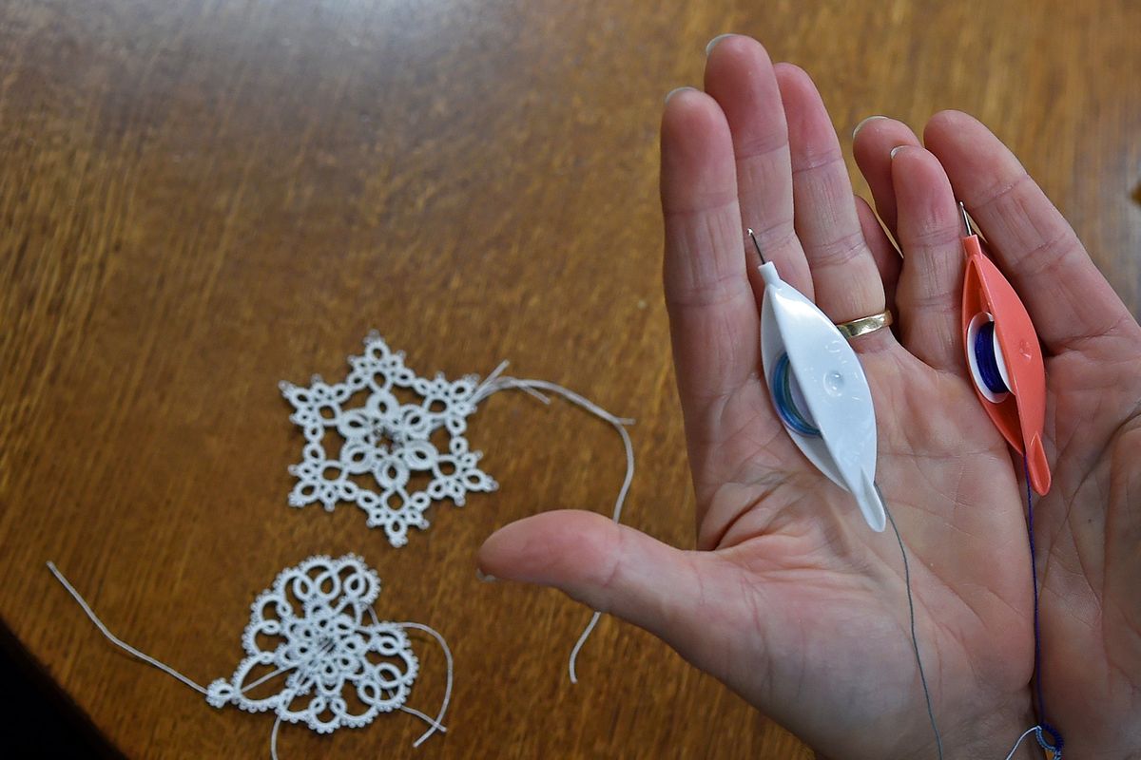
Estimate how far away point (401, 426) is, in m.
0.421
